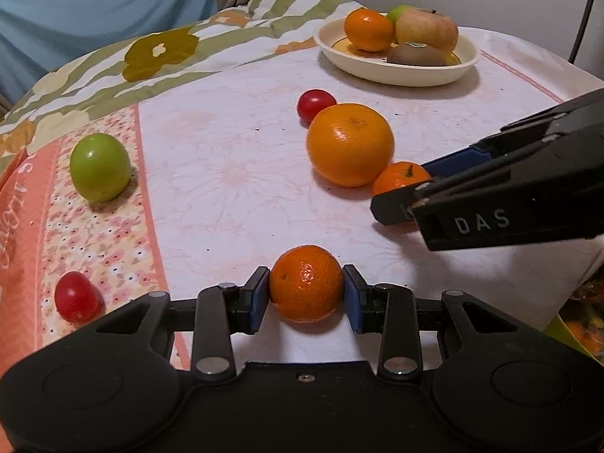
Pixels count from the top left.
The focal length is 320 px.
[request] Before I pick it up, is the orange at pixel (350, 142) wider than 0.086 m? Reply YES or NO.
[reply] NO
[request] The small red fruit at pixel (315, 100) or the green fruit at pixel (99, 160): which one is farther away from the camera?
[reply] The small red fruit is deeper.
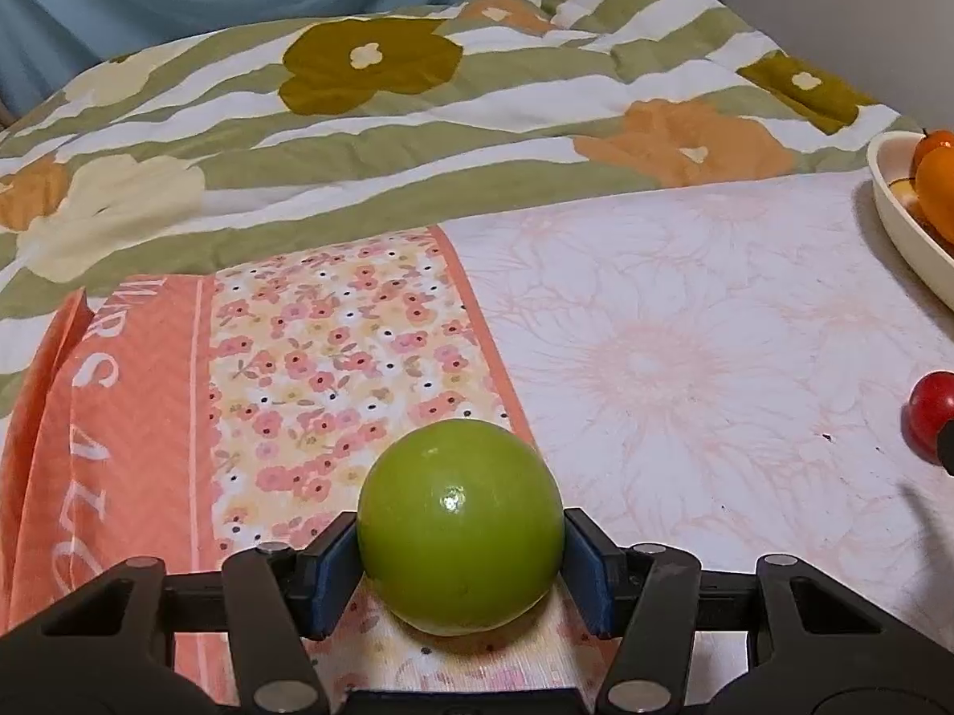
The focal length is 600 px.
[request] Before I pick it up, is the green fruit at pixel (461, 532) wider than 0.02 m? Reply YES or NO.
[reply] YES
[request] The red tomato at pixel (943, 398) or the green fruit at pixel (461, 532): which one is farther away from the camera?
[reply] The red tomato is deeper.
